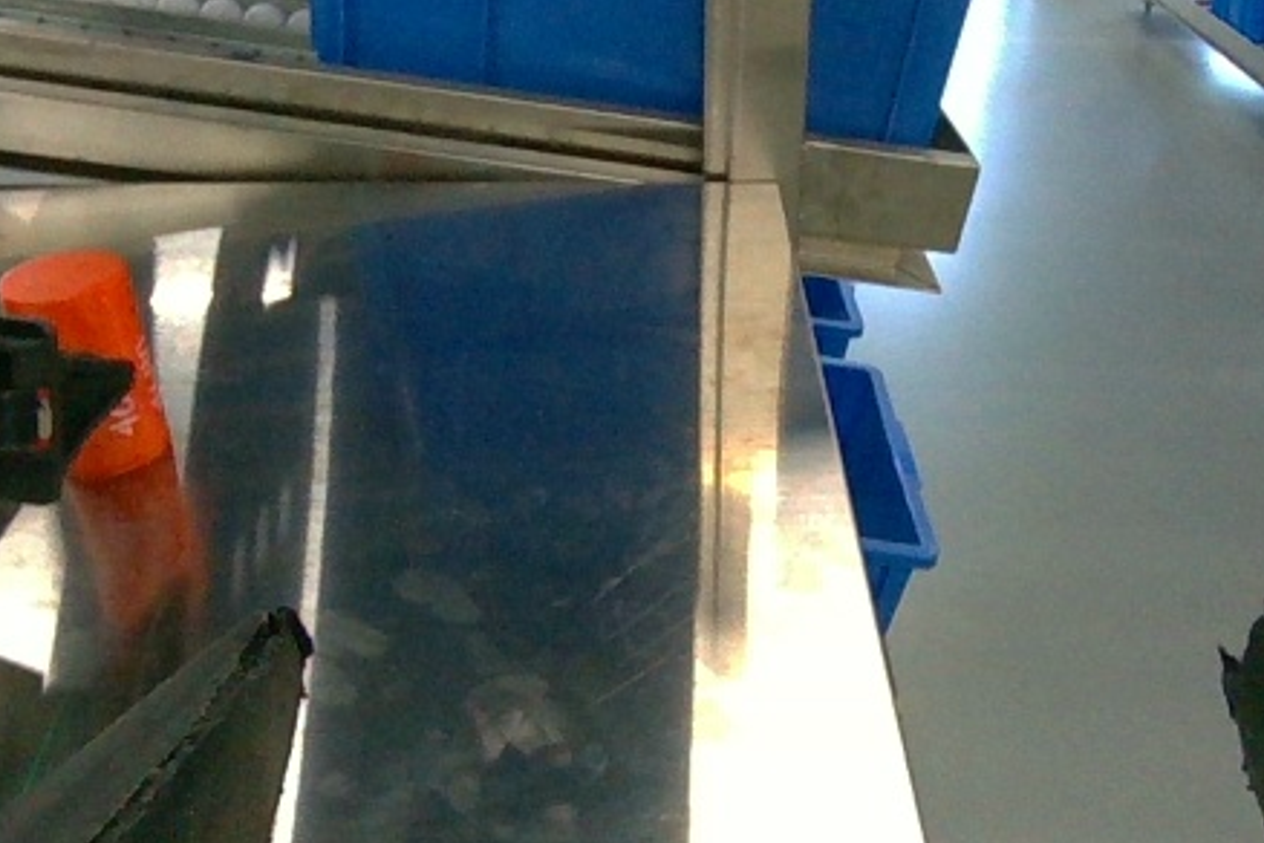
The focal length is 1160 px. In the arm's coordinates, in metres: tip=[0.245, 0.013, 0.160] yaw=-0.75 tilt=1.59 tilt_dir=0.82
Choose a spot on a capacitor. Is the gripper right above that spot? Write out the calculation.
Capacitor: at (137, 425)
Going straight down, the gripper lands: below the picture
Offset right in the picture ≈ -0.224 m
Offset up in the picture ≈ 0.318 m
Picture right, in the arm's axes = (cos(yaw), sin(yaw)) = (cos(-0.75), sin(-0.75)) = (0.732, -0.682)
Picture up, in the arm's axes = (-sin(yaw), cos(yaw)) = (0.682, 0.732)
Move = offset right × picture right + offset up × picture up = -0.224 × (0.732, -0.682) + 0.318 × (0.682, 0.732) = (0.053, 0.386) m
Target = tip + move = (0.245, 0.013) + (0.053, 0.386) = (0.298, 0.399) m
Length of the move = √(0.053² + 0.386²) = 0.390 m
Lined up (within 0.02 m)? 0.390 ≥ 0.02, so no
